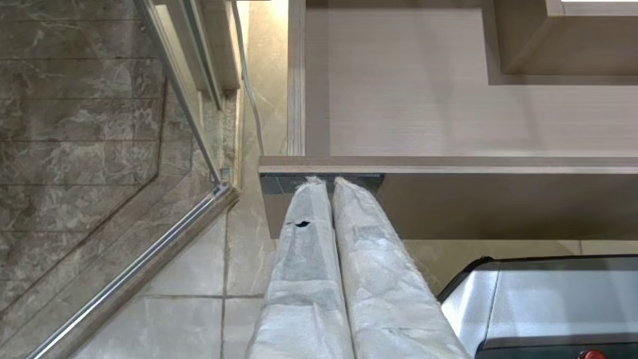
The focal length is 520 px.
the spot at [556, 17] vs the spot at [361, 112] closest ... the spot at [556, 17]
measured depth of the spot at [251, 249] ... 741 mm
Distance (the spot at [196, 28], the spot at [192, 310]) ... 373 mm
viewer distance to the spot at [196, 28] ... 596 mm
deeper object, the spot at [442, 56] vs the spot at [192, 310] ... the spot at [192, 310]
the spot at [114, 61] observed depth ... 810 mm
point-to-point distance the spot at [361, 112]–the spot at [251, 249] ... 270 mm
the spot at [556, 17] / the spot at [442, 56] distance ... 132 mm
